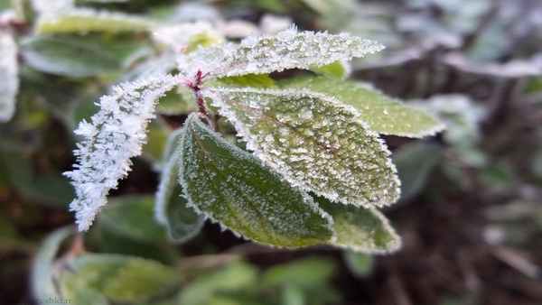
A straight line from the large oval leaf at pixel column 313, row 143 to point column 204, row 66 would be 2 cm long.
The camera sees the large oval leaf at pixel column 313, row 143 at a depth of 11 cm.
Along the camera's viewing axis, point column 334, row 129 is 11 cm out.
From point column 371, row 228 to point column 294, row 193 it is 2 cm.
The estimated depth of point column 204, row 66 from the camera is 12 cm.
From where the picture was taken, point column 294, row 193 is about 11 cm away.
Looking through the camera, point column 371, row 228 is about 13 cm away.
